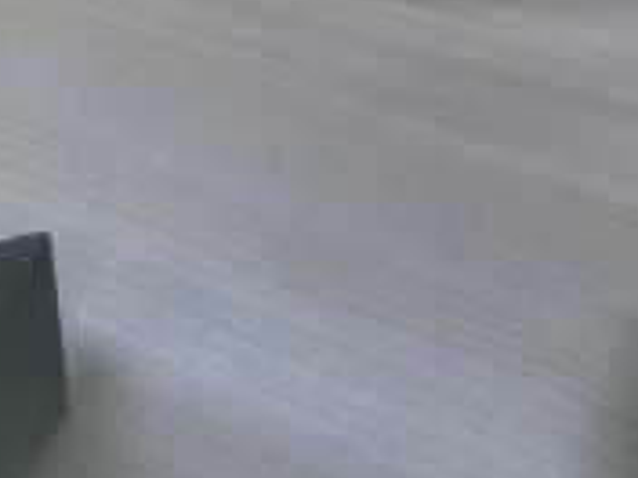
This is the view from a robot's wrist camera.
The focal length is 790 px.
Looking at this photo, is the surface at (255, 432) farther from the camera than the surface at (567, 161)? no
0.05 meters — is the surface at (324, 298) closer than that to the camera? no
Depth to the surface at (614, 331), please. ~0.109 meters
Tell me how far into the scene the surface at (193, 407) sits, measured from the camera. ~0.103 meters
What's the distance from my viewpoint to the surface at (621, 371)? ~0.107 meters
